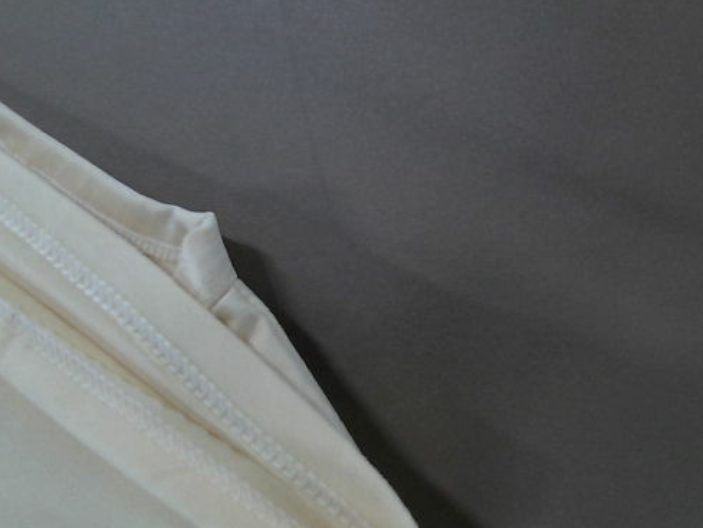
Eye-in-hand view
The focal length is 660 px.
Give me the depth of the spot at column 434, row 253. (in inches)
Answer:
Depth: 7.3 in.
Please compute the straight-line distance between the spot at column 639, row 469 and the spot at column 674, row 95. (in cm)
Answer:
Around 9.5 cm.
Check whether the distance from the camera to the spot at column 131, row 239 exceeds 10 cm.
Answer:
yes
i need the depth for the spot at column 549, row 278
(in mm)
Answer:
Around 176 mm.
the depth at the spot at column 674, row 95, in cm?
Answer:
16.7 cm or so.
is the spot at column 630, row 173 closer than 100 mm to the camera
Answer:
no
